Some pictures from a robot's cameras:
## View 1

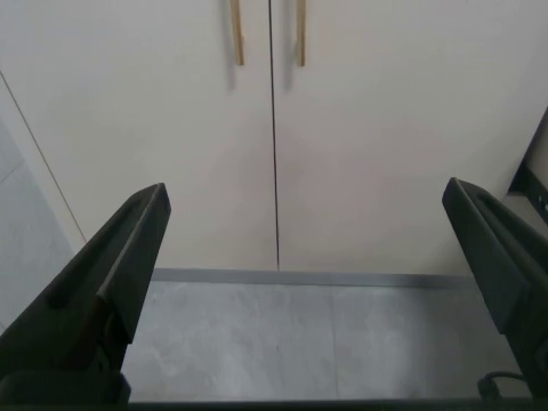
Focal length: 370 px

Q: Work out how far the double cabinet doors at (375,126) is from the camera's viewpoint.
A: 58.5 centimeters from the camera.
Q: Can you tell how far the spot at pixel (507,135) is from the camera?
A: Maybe 57.7 centimeters.
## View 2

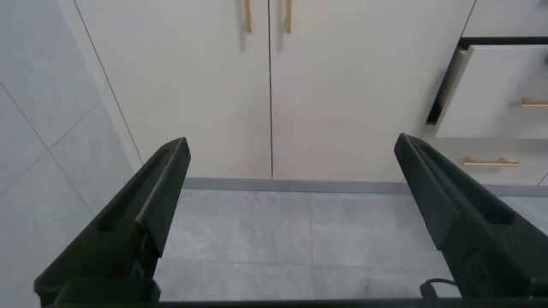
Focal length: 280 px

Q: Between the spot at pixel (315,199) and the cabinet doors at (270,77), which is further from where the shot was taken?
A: I think the spot at pixel (315,199).
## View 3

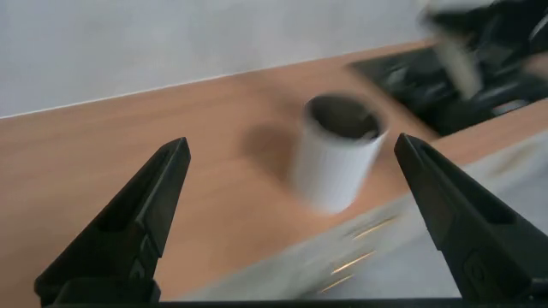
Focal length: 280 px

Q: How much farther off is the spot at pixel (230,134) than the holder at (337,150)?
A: 26.9 centimeters, approximately.
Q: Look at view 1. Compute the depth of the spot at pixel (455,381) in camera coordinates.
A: Roughly 74.1 centimeters from the viewpoint.
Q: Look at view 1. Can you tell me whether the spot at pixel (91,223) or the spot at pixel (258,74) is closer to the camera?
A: The spot at pixel (258,74) is nearer.
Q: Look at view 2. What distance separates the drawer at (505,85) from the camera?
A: Looks like 66.2 centimeters.
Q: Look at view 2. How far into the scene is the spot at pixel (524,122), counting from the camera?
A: Depth: 73.0 centimeters.
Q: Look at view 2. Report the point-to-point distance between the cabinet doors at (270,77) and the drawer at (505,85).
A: Roughly 57.5 centimeters.
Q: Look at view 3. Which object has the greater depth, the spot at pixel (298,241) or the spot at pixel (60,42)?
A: That's the spot at pixel (60,42).
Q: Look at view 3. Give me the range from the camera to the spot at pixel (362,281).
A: About 125.5 centimeters from the camera.
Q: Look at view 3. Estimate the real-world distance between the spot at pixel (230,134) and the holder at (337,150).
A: Around 34.4 centimeters.
